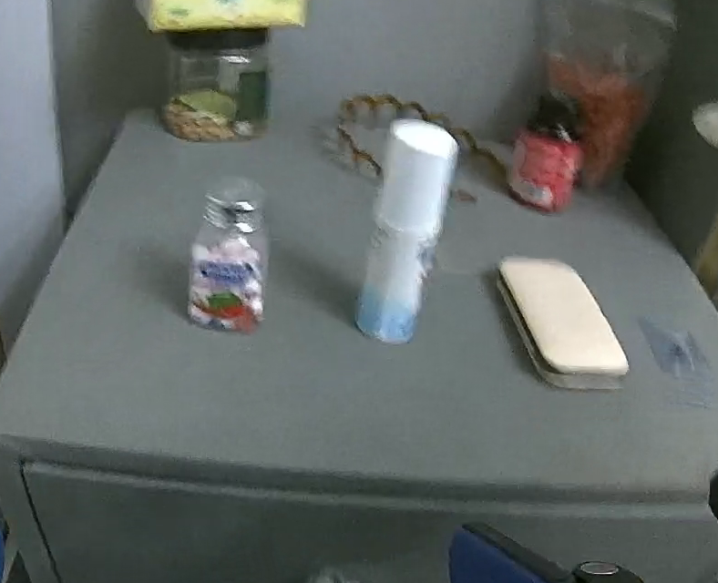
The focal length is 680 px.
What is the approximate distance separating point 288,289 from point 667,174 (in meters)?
0.380

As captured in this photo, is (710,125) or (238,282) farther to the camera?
(710,125)

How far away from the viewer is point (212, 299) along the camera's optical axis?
356 millimetres

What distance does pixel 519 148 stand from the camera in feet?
1.746

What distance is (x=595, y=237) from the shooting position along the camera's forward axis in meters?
0.529

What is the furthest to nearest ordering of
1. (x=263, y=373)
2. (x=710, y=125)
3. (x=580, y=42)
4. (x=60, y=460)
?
(x=580, y=42)
(x=710, y=125)
(x=263, y=373)
(x=60, y=460)

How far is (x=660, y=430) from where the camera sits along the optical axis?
361 millimetres

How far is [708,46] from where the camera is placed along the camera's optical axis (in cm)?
49.6

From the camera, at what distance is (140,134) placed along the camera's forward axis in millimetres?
549

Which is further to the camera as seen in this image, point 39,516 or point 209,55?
point 209,55

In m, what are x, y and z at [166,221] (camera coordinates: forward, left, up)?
(0.443, 0.127, 0.048)

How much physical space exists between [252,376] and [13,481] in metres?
0.135

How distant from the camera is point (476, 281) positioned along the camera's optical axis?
447 millimetres

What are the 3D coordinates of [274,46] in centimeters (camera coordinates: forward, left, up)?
(59.8, 7.0, 22.7)

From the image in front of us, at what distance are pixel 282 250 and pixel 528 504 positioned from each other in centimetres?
21.6

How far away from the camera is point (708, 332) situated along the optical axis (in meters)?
0.451

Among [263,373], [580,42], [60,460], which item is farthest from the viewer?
[580,42]

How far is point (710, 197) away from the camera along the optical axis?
50.4 cm

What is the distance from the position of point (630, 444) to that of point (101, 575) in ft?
1.036

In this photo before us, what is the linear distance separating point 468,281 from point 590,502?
163 mm

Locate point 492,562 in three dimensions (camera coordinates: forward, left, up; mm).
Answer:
(115, -26, -48)

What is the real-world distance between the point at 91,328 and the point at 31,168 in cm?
33.7

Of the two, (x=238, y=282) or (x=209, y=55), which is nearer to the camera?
(x=238, y=282)
